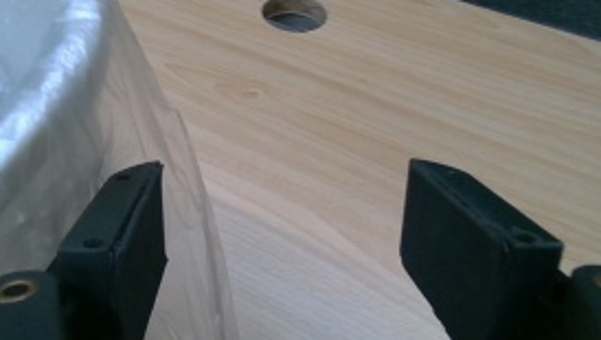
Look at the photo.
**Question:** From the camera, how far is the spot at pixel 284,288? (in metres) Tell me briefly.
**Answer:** Its depth is about 0.223 m.

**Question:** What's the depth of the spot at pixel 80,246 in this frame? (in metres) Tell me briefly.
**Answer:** The spot at pixel 80,246 sits about 0.067 m away.

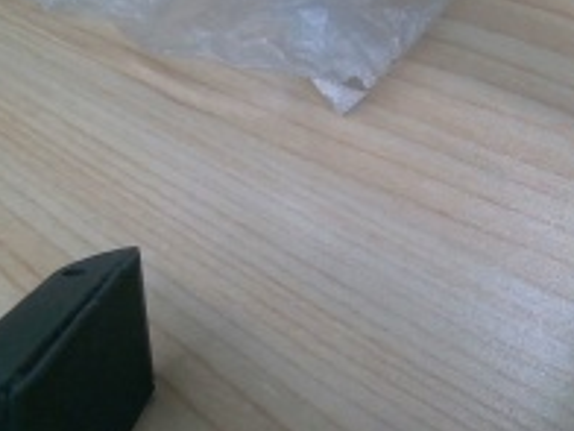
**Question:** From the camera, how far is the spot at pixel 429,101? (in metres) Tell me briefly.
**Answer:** Its depth is about 0.130 m.

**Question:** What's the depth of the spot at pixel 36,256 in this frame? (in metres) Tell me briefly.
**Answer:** The spot at pixel 36,256 sits about 0.118 m away.

